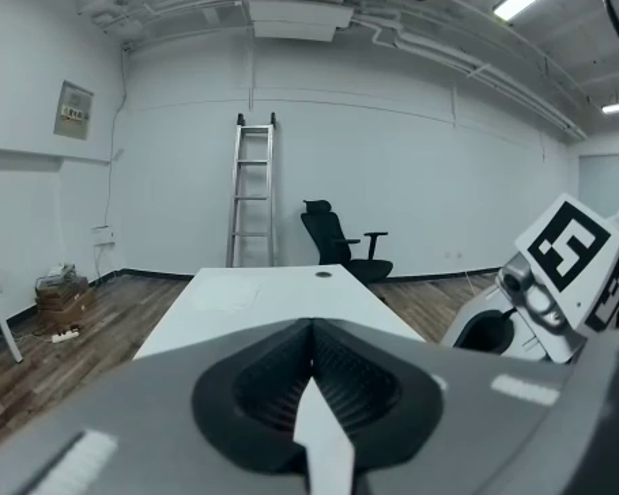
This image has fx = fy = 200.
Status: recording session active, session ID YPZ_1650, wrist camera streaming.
Query: Give me the range from the camera to the point at (270, 49). In meters, please. No need to be exact. Format: JSON
Result: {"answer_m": 1.6}
Query: Which of the point at (472, 233) or the ladder at (252, 189) is the shorter distance from the camera? Format: JSON
Result: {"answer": "ladder at (252, 189)"}
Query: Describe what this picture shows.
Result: A wide-angle view past a gripper's dark fingers shows a white table in a white-walled room, with other furnishings and equipment along the walls and a black-and-white marker on the right.
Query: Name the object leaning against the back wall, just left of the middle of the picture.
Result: It is a silver-coloured ladder.
Query: I'd like to know the distance between the point at (362, 82) and the ladder at (252, 189). In meters, please. No need to be exact. Format: JSON
Result: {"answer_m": 1.7}
Query: Is distance camera to the point at (169, 136) smaller than 4 metres? Format: JSON
Result: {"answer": true}
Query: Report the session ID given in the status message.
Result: The session ID is YPZ_1650.
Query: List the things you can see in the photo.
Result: I can see a white table, a ladder, a black office chair, a pile of brown boxes or similar items, a wall panel, black-and-white square markers, ceiling pipes and lights, and gripper fingers.
